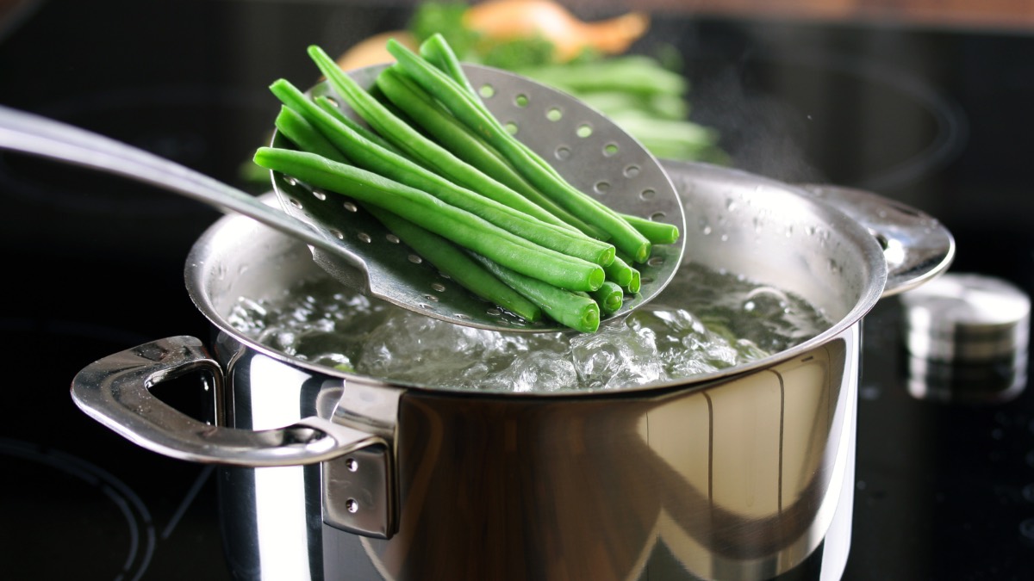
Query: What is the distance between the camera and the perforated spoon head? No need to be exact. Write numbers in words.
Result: Five hundred eighty millimetres
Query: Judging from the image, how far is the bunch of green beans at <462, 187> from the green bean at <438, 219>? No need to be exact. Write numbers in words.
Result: Twenty-one millimetres
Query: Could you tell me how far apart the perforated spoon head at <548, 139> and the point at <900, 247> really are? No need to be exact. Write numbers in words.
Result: One hundred twenty-three millimetres
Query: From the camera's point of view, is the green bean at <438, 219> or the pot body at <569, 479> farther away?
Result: The green bean
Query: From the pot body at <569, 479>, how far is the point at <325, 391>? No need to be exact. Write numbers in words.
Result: Sixty-five millimetres
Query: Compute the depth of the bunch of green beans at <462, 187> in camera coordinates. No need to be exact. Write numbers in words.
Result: Five hundred twenty-eight millimetres
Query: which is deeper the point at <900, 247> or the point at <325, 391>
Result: The point at <900, 247>
